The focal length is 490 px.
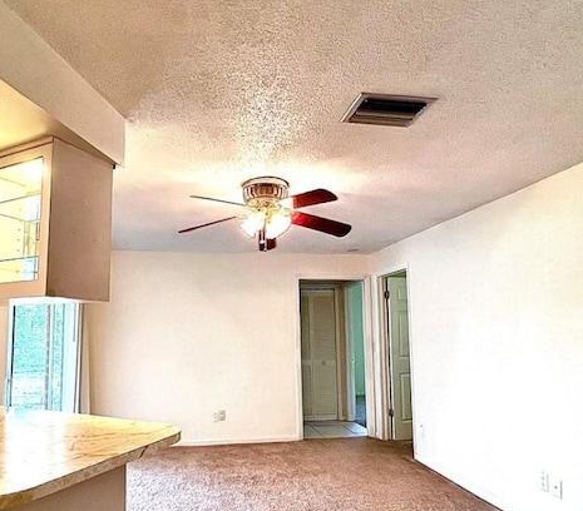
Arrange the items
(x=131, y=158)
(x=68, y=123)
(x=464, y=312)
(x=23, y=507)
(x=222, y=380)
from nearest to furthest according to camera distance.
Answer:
(x=23, y=507) → (x=68, y=123) → (x=131, y=158) → (x=464, y=312) → (x=222, y=380)

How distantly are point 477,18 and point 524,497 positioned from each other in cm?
294

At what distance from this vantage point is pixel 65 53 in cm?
168

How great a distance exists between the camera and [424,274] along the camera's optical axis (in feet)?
15.3

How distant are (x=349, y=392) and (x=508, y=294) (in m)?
4.33

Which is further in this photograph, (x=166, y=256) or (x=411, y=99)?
(x=166, y=256)

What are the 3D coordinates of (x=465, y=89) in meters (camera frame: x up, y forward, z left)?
(0.65, 1.98, -0.69)

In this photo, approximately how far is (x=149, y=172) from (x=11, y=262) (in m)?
1.18

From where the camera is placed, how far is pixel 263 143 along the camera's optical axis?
99.1 inches

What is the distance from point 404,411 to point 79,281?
15.5 ft

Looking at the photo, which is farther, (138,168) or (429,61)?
(138,168)

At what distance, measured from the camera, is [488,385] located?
355 centimetres

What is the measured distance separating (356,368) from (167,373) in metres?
3.25

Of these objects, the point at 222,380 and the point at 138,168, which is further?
the point at 222,380

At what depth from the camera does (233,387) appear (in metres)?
5.48

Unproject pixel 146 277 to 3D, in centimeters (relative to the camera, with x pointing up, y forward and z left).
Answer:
(-26, 552, 166)

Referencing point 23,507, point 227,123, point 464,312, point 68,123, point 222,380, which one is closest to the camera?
point 23,507

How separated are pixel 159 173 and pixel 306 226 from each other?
0.94 meters

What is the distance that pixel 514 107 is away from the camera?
213 cm

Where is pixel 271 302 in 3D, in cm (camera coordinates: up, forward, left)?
(-57, 573, 24)

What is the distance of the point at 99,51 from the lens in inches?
66.3

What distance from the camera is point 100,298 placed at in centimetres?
201

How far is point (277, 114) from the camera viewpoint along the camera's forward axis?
2.18 metres
